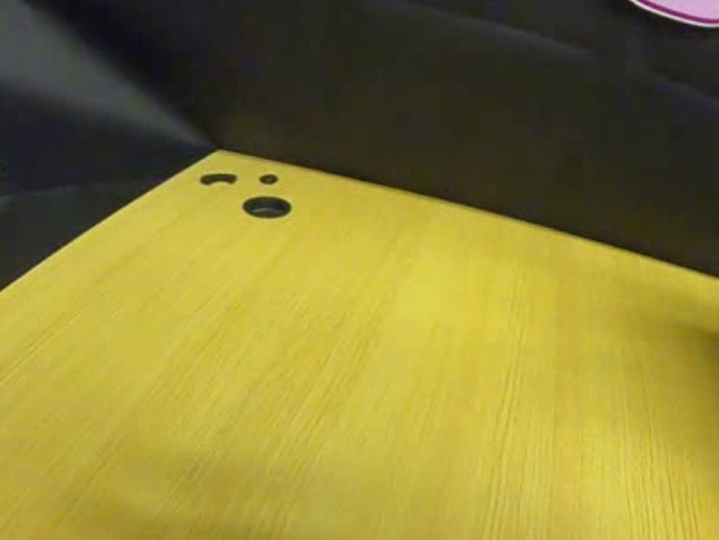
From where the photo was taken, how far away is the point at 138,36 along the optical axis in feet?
1.954

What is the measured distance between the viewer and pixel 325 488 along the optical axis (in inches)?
12.71

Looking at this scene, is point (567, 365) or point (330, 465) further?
point (567, 365)

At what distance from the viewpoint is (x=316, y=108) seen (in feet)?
2.068

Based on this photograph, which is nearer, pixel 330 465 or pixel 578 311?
pixel 330 465

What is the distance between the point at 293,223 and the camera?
622 millimetres

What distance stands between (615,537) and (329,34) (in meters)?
0.577

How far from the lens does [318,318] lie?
0.476 m

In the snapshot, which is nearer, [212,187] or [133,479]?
[133,479]

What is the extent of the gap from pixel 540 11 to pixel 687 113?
7.53 inches

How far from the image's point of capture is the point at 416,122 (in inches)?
24.03

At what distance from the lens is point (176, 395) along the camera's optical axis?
14.71 inches

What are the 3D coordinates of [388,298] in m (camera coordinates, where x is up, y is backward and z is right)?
(-0.029, -0.515, 0.026)

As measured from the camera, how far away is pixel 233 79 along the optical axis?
0.624 m

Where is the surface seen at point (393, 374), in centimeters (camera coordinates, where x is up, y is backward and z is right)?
(-8.9, -42.6, 2.6)

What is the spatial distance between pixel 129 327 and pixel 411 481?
0.256 meters

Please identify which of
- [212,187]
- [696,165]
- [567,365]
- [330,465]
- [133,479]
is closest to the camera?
[133,479]

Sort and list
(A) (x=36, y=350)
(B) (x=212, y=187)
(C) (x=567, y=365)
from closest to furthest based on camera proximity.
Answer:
1. (A) (x=36, y=350)
2. (C) (x=567, y=365)
3. (B) (x=212, y=187)

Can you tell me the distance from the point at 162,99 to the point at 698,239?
2.207 feet

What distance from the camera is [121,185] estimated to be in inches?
28.39

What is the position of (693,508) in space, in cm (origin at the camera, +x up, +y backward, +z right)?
(-19.1, -32.8, 24.0)

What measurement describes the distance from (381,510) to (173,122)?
1.942ft

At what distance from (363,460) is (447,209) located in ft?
1.447
